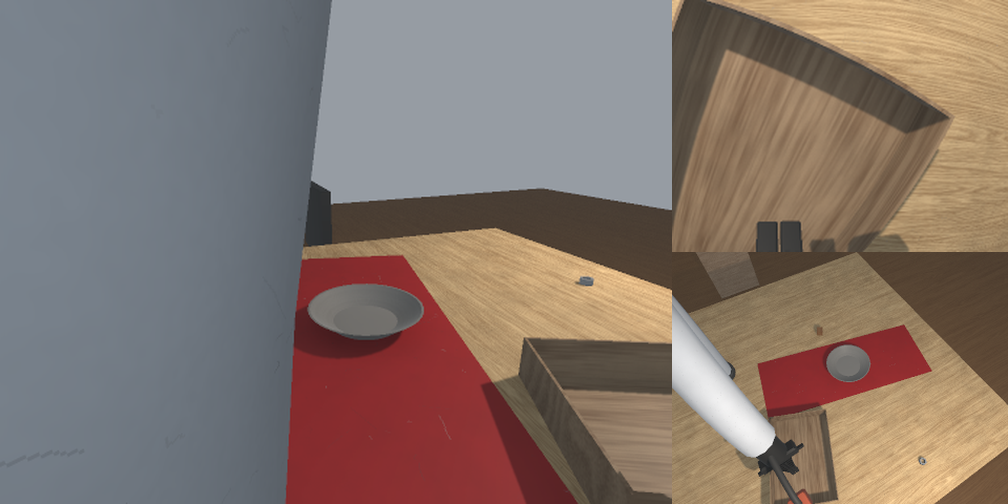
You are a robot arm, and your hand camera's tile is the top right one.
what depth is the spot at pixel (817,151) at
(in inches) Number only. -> 7.3
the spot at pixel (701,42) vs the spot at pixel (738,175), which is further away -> spot at pixel (738,175)
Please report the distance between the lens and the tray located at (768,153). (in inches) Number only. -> 7.1
